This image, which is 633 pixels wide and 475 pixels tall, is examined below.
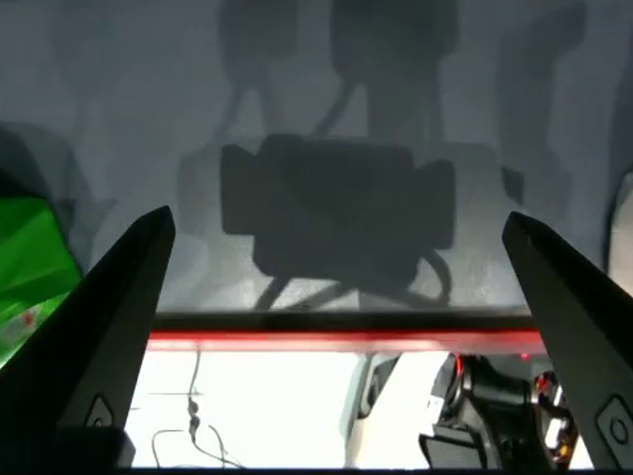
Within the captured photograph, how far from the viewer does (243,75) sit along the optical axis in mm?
160

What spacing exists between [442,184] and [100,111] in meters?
0.132

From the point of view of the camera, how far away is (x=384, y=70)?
0.157 m

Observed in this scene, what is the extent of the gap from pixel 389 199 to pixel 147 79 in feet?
0.332

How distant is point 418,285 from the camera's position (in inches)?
6.58

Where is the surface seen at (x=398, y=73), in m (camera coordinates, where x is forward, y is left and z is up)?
(0.157, -0.030, 0.059)

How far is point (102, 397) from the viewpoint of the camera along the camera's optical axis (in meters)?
0.084

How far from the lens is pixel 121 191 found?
169mm

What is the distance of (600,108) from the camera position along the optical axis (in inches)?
6.12

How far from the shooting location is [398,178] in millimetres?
163

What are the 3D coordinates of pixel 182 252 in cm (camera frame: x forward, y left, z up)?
(17.0, 5.2, -0.6)

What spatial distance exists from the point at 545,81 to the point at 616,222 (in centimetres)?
5.6

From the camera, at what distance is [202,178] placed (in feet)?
0.545

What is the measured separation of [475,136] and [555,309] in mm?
77

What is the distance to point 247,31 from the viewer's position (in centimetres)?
15.8

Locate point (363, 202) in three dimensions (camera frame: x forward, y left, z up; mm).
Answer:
(165, -18, 13)

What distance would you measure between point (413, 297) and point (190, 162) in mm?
100

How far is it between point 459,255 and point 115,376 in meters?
0.124
